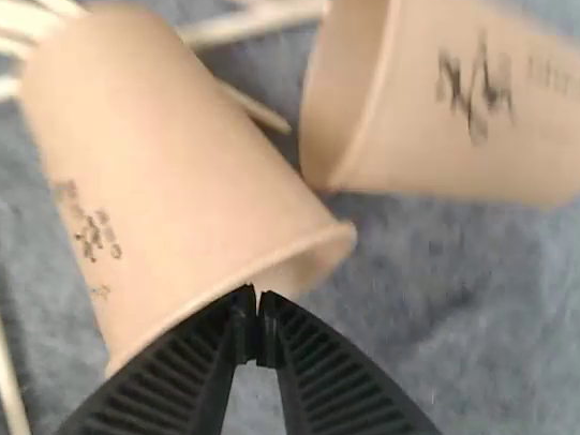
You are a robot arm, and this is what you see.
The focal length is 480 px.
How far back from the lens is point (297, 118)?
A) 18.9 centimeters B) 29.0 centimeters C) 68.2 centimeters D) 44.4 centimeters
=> A)
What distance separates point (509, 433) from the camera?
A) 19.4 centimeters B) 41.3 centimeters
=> A)
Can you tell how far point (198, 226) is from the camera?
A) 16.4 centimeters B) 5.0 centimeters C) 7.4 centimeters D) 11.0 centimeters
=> D)
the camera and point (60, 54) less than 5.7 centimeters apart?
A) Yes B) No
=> B)
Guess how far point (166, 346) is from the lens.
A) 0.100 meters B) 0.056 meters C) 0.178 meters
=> A)
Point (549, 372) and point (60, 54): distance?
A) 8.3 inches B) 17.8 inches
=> A)
